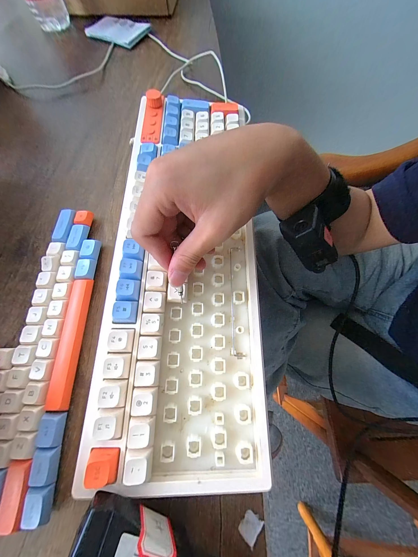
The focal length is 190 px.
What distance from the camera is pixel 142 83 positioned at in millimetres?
325

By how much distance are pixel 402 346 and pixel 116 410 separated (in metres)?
0.407

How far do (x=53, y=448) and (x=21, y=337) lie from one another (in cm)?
9.6

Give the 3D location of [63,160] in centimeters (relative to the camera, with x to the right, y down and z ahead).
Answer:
(-19.7, -16.0, 26.2)

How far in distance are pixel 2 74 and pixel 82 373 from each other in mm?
498

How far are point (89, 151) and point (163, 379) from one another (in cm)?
30.9

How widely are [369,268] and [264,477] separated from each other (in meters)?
0.332

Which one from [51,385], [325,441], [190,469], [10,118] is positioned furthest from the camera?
[325,441]

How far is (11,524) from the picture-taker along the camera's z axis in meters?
0.135

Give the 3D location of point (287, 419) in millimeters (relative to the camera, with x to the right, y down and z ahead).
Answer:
(324, 581, 795)

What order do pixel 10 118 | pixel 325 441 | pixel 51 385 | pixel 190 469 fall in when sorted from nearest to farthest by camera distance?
pixel 190 469 → pixel 51 385 → pixel 10 118 → pixel 325 441

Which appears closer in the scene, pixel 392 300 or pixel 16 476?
pixel 16 476

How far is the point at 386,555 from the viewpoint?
553 millimetres

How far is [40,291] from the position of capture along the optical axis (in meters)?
0.192

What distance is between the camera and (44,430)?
15.2 centimetres

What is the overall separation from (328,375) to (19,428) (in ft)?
1.408

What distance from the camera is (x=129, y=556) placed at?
10.4 centimetres

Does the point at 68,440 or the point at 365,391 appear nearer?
the point at 68,440

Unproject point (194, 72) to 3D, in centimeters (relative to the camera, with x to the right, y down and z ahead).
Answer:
(-2.6, -37.7, 35.3)

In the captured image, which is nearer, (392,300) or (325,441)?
(392,300)

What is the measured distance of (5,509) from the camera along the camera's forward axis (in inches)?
5.42

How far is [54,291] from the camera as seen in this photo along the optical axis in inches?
7.56

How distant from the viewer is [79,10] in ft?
1.292
